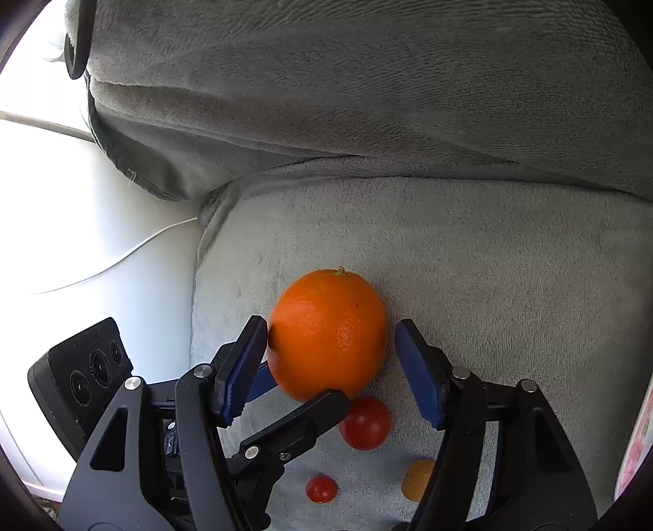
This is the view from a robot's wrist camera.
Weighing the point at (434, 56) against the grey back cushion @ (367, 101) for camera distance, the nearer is the point at (434, 56).
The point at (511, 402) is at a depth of 5.5 cm.
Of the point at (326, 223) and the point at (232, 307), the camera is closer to the point at (326, 223).
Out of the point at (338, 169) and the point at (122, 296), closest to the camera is the point at (338, 169).
